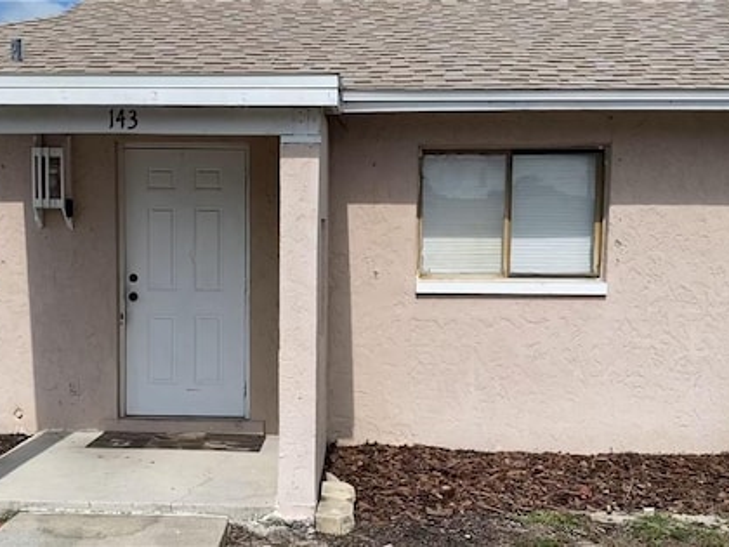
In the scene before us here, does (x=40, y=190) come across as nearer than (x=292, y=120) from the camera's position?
No

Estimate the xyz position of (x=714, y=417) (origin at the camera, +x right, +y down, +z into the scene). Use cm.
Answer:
(279, 115, 649)

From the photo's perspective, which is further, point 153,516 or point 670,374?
point 670,374

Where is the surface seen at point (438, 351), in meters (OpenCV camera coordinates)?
(0.59, 0.63, 6.42)

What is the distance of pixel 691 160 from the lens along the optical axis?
635 cm

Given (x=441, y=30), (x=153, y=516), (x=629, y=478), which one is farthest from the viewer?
(x=441, y=30)

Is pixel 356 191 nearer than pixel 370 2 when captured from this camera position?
Yes

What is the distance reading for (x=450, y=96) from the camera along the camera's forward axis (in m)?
5.70

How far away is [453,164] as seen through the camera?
644 cm

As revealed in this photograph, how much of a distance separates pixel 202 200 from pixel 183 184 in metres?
0.21

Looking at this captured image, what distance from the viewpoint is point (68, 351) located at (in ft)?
21.2

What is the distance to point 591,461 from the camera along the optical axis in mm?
6316

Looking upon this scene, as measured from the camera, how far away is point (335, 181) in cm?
632

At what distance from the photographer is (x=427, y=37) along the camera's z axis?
6.90m

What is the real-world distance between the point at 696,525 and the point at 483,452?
178 cm

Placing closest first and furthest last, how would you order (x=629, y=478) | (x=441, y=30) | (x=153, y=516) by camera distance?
(x=153, y=516) < (x=629, y=478) < (x=441, y=30)

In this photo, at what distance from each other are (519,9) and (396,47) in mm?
1806

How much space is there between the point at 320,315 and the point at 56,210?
8.59 ft

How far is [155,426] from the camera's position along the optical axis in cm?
655

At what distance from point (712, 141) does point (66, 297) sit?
5.36 meters

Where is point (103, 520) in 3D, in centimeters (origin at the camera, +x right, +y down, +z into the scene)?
(-162, 153, 475)

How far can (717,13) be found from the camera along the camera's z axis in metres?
7.69

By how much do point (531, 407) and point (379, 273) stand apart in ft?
5.40
